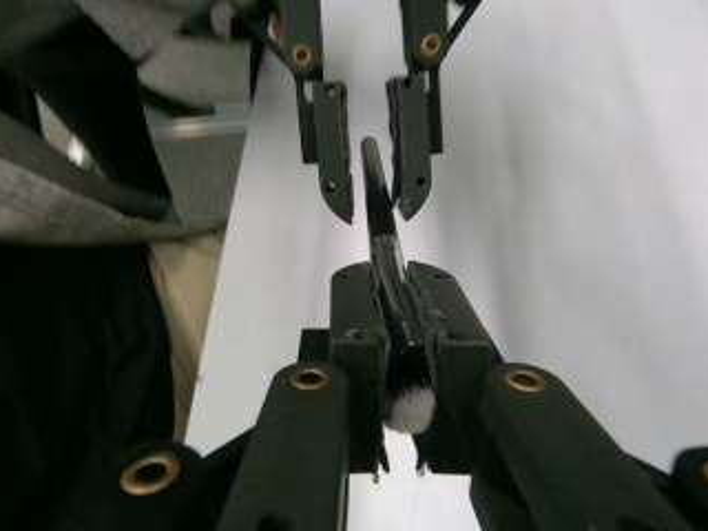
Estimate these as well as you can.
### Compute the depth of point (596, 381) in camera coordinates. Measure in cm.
~20.3 cm.

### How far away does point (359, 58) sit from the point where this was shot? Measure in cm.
~33.0 cm.

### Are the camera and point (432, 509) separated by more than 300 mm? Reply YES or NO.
NO.

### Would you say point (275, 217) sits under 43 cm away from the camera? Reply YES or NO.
YES.

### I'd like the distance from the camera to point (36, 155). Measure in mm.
~315 mm.

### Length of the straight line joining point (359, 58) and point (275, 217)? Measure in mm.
~138 mm.

